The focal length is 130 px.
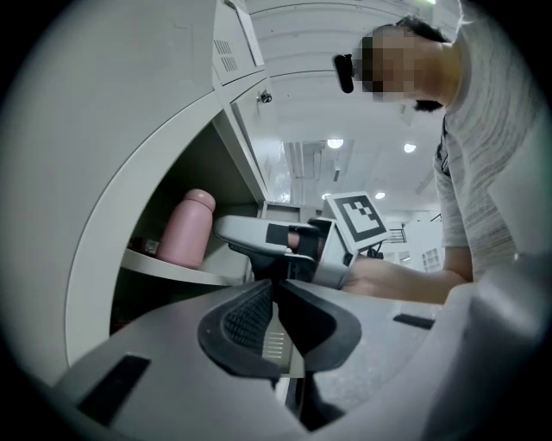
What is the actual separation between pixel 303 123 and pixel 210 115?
5.290 ft

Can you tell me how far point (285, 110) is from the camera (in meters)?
1.31

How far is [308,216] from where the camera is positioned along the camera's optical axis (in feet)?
1.12

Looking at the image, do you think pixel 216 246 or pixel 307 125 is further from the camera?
pixel 307 125

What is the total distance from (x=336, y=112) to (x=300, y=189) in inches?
175.23

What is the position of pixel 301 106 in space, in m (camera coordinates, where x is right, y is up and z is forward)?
(0.307, 1.346, 1.239)

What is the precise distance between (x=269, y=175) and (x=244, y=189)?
0.336ft

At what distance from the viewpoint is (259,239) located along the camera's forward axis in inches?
4.52

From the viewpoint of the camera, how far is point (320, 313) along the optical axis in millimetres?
62

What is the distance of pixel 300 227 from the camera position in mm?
124

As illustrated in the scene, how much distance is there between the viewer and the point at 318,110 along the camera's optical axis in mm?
1228

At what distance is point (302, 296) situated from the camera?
7.9cm

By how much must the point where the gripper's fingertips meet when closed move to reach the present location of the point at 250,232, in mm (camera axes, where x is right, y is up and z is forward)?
(-31, 41, 7)

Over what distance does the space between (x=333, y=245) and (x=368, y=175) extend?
567.0cm

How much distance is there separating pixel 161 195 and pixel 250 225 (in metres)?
0.49

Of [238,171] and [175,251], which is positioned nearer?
[175,251]

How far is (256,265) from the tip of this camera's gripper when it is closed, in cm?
4.4

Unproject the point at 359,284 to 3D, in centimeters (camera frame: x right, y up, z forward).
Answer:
(9.2, -7.2, 12.1)

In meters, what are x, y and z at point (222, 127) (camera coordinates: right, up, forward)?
(-0.085, 0.150, 0.175)

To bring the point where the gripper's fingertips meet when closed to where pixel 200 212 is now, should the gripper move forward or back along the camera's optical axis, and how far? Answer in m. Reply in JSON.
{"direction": "forward", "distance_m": 0.094}

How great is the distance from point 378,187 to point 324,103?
5072 millimetres

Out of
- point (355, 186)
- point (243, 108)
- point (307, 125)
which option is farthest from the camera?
point (355, 186)

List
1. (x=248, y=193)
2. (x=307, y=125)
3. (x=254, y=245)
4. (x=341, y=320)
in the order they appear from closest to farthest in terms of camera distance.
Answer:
(x=341, y=320) → (x=254, y=245) → (x=248, y=193) → (x=307, y=125)

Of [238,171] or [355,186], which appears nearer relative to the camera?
[238,171]

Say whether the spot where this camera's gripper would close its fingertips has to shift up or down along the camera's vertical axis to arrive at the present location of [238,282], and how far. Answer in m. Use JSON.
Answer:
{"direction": "down", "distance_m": 0.106}

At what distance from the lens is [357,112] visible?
3.683 ft

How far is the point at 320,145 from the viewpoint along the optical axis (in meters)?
3.69
